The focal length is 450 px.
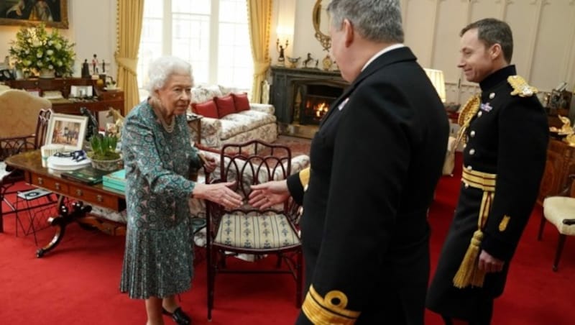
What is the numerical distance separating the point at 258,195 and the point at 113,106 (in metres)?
5.14

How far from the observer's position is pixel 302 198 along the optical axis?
152 cm

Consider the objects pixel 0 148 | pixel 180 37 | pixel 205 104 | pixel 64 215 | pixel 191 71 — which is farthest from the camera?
pixel 180 37

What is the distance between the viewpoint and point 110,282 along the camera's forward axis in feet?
9.40

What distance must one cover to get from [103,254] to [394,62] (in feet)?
9.43

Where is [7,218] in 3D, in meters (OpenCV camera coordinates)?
(-2.33, 0.47, 3.76)

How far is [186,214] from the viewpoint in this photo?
88.3 inches

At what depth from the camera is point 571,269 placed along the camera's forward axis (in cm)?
351

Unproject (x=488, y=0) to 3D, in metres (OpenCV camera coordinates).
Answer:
(3.08, -2.49, 6.95)

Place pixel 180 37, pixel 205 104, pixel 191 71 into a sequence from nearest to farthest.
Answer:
pixel 191 71 → pixel 205 104 → pixel 180 37

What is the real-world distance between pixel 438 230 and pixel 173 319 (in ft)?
8.41

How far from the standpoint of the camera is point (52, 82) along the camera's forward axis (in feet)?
18.6

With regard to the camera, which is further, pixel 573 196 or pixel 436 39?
pixel 436 39

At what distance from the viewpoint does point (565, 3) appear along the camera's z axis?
6699 millimetres

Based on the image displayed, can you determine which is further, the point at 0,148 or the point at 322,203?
the point at 0,148

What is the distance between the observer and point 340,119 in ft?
3.18

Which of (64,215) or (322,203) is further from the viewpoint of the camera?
(64,215)

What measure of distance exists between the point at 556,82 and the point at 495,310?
5460 mm

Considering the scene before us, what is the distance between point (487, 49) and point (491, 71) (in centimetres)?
10

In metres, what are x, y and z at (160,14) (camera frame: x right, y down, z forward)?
(-2.11, -2.47, 7.52)

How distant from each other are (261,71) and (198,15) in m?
1.44

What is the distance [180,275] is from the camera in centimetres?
222

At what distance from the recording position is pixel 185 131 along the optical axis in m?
2.25
